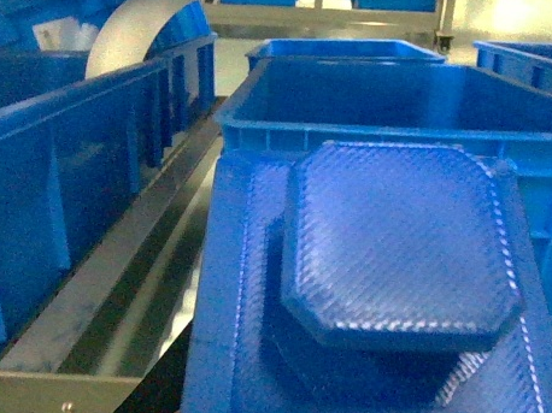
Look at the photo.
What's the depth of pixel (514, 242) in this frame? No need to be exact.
0.06 m
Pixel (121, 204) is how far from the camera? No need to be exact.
0.58 m
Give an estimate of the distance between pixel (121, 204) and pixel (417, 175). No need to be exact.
0.56 m
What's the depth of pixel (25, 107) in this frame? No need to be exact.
0.35 m
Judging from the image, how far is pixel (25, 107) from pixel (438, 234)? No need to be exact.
0.36 m
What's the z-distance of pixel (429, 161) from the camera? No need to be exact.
0.07 m
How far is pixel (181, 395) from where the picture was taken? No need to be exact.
0.07 m
